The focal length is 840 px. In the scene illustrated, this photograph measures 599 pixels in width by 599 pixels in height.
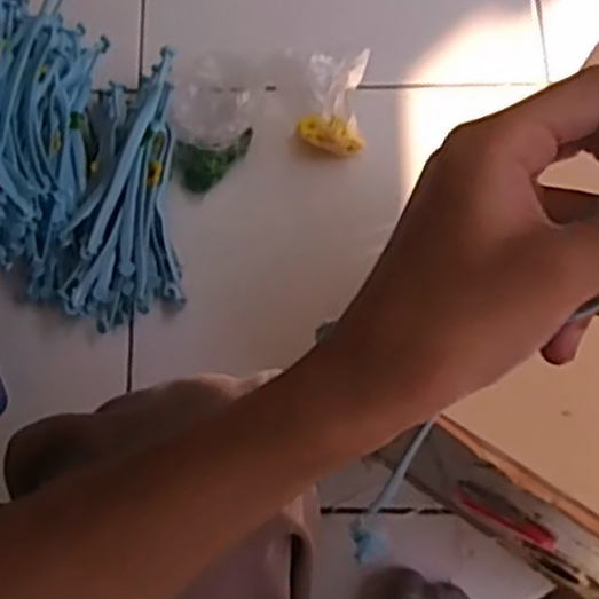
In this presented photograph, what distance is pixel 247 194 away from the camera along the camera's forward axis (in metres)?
0.774

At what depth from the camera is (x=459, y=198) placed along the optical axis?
0.745 ft

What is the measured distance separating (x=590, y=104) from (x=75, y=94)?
0.566 meters

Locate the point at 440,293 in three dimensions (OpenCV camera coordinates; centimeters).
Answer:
(3.6, -0.2, 22.5)

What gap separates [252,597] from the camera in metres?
0.320

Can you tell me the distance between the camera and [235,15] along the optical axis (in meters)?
0.847

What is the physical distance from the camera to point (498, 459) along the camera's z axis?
0.478 meters

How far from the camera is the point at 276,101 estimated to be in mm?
768

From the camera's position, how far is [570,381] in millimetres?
497

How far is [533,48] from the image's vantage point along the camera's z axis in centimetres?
84.4

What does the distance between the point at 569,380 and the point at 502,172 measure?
0.981 feet

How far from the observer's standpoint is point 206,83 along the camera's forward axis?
76.4cm

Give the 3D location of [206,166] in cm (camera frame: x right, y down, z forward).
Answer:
(-8.6, -12.1, 75.4)

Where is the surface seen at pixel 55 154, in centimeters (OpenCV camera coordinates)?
(-21.2, -12.6, 70.2)

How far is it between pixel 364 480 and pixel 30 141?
1.303 ft
